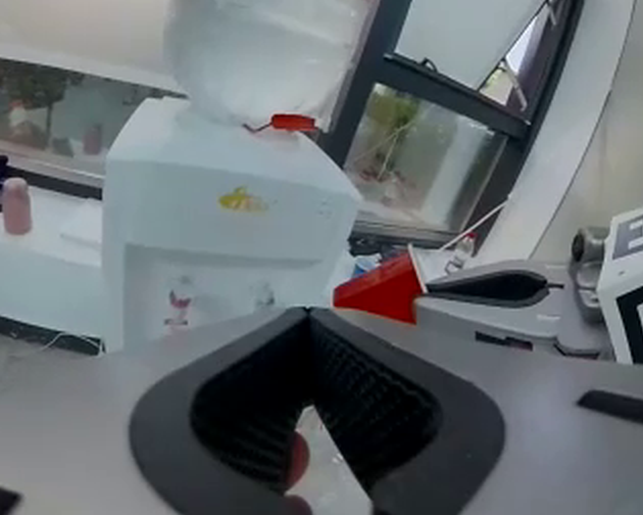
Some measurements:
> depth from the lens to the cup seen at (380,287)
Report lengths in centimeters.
24.6 cm
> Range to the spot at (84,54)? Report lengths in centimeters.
61.7 cm
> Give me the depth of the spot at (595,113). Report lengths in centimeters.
91.9 cm
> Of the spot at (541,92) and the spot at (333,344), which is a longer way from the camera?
the spot at (541,92)
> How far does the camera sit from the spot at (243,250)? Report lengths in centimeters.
35.7 cm
